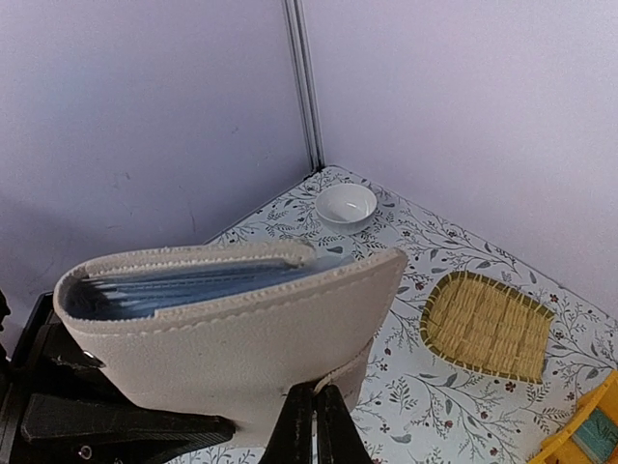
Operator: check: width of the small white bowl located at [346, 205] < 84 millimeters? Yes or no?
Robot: no
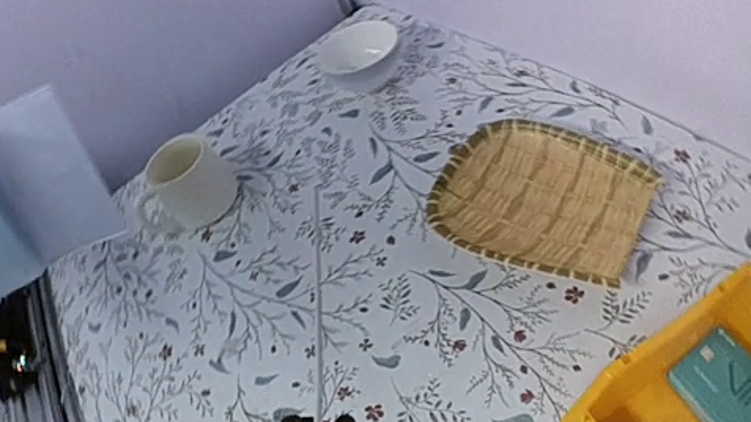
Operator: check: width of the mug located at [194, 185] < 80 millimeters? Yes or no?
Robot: no
